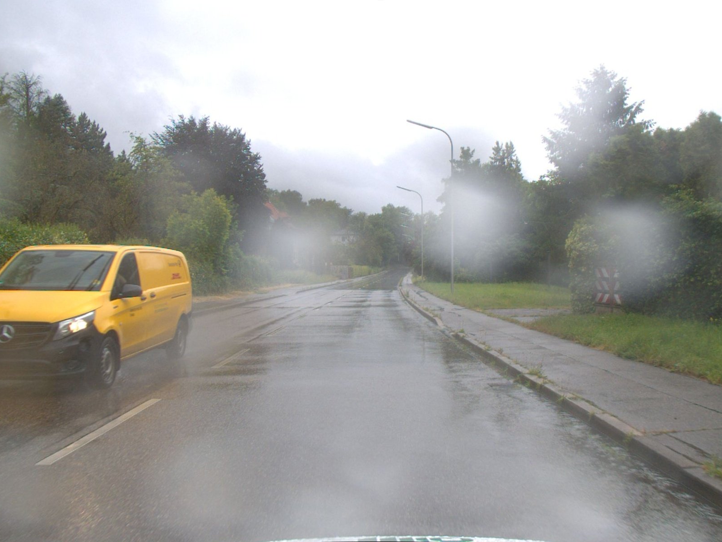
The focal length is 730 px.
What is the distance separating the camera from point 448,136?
3798 cm

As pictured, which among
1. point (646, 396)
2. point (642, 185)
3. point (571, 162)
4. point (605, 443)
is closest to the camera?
point (605, 443)

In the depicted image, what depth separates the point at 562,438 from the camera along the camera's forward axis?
6.91m

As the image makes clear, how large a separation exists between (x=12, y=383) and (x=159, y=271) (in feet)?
10.3

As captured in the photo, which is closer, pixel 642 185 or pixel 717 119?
pixel 717 119

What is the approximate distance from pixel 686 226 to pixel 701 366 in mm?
7352

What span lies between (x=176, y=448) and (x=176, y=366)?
5704mm

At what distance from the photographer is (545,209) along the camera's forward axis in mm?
62072

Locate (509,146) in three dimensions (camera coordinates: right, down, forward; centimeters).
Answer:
(1513, -1213, 7392)

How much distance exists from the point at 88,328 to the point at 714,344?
8.47 m

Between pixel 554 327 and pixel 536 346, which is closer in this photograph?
pixel 536 346

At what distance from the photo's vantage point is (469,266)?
71.3 meters

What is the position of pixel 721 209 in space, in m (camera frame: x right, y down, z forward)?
(7.06, -1.14, 14.10)

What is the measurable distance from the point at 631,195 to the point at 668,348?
8.47m

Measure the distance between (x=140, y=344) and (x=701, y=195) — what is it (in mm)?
12401

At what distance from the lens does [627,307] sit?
19698 millimetres

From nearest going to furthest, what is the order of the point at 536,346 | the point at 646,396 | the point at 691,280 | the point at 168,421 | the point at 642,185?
the point at 168,421 < the point at 646,396 < the point at 536,346 < the point at 691,280 < the point at 642,185

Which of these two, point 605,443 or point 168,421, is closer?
point 605,443

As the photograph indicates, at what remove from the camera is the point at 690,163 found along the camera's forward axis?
1628 cm

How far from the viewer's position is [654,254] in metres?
17.3

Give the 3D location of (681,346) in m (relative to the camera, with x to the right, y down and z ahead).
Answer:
(4.60, 1.03, 10.36)

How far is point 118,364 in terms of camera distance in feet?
32.8

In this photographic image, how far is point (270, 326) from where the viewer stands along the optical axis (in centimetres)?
2058
